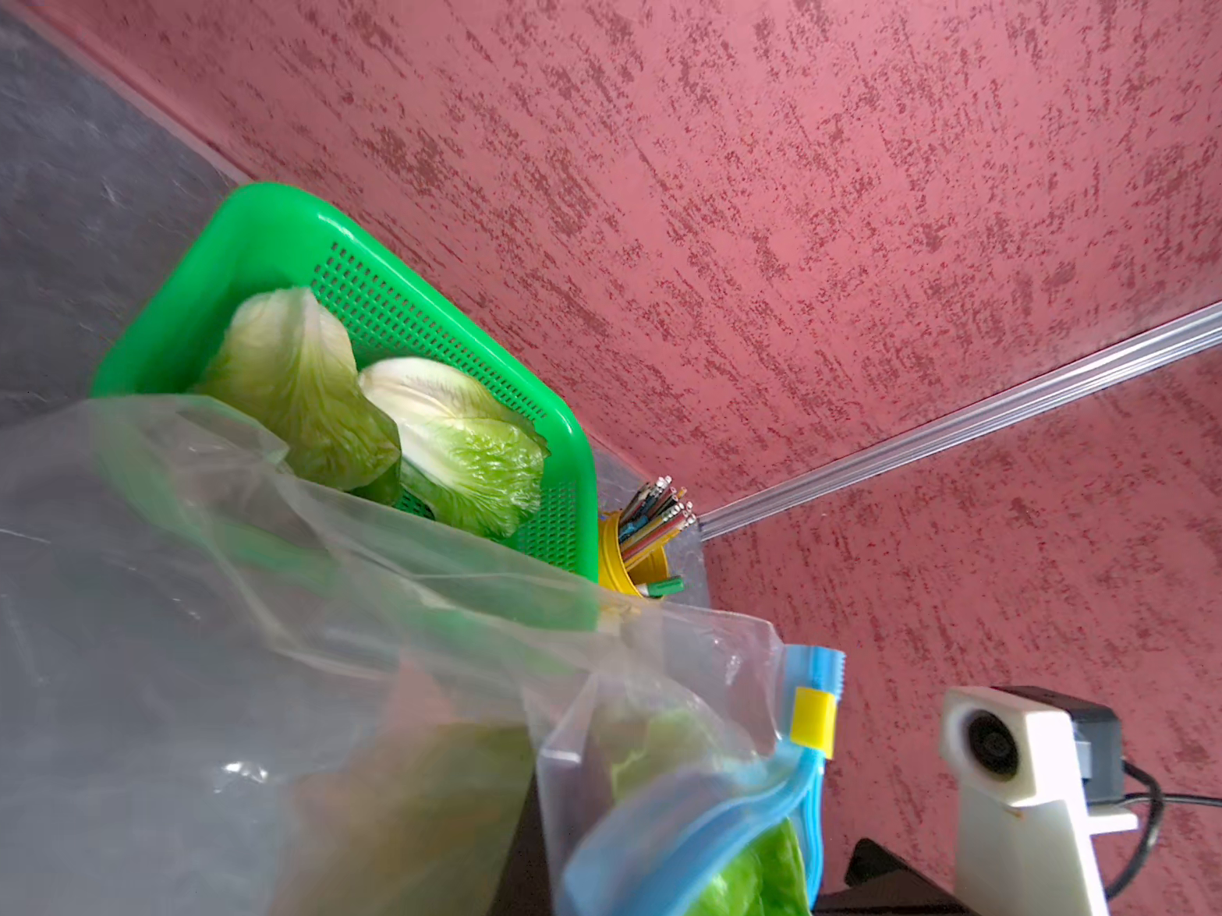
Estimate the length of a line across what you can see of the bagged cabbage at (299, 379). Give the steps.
Real size ~ 13.5 cm
Endpoints: (231, 323), (399, 461)
Apparent size = sqrt((399 - 231)**2 + (461 - 323)**2) = 217 px
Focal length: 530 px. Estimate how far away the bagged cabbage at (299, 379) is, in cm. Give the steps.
Depth = focal length * real size / apparent size = 530 * 13.5 / 217 = 33.0 cm
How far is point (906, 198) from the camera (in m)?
0.52
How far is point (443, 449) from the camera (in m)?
0.42
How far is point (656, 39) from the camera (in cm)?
41.2
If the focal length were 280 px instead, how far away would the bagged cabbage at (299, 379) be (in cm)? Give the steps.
Depth = focal length * real size / apparent size = 280 * 13.5 / 217 = 17.4 cm
